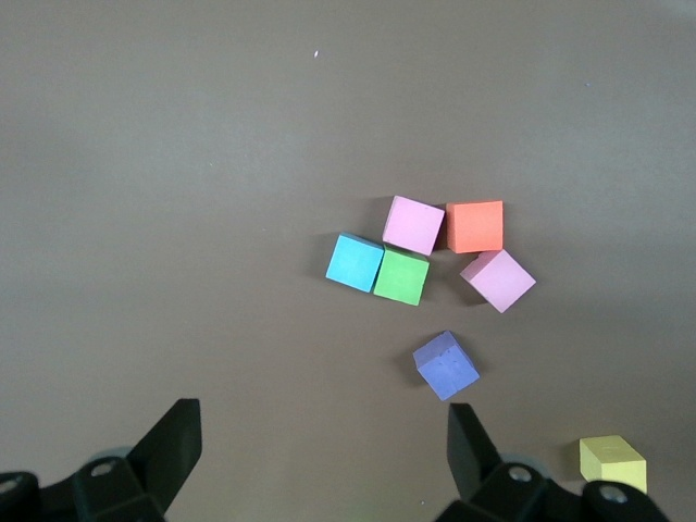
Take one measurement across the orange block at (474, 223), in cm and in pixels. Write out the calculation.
True size ≈ 6.2 cm
Endpoints: (474, 202), (476, 251)
Apparent size = √((476 - 474)² + (251 - 202)²) = 49 px
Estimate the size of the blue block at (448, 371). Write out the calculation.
True size ≈ 7.6 cm
Endpoints: (429, 343), (461, 390)
Apparent size = √((461 - 429)² + (390 - 343)²) = 57 px
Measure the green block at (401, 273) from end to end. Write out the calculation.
True size ≈ 6.2 cm
Endpoints: (395, 299), (407, 253)
Apparent size = √((407 - 395)² + (299 - 253)²) = 48 px
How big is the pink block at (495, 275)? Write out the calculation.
True size ≈ 7.4 cm
Endpoints: (477, 257), (518, 298)
Apparent size = √((518 - 477)² + (298 - 257)²) = 58 px
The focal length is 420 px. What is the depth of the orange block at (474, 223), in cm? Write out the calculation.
Distance = focal length × true size / apparent size = 420 × 6.2 / 49 = 53.1 cm
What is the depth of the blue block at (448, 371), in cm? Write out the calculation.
Distance = focal length × true size / apparent size = 420 × 7.6 / 57 = 56.0 cm
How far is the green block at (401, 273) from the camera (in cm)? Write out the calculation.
Distance = focal length × true size / apparent size = 420 × 6.2 / 48 = 54.2 cm
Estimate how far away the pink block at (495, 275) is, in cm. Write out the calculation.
Distance = focal length × true size / apparent size = 420 × 7.4 / 58 = 53.6 cm
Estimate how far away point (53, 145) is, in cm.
59.2
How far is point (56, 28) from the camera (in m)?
0.566
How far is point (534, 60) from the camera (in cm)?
54.9
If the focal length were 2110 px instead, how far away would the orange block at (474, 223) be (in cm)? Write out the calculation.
Distance = focal length × true size / apparent size = 2110 × 6.2 / 49 = 267.0 cm
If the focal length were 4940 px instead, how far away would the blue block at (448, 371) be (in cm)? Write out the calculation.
Distance = focal length × true size / apparent size = 4940 × 7.6 / 57 = 658.7 cm
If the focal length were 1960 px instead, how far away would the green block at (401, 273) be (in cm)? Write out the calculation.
Distance = focal length × true size / apparent size = 1960 × 6.2 / 48 = 253.2 cm
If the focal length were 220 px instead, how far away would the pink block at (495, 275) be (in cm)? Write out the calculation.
Distance = focal length × true size / apparent size = 220 × 7.4 / 58 = 28.1 cm
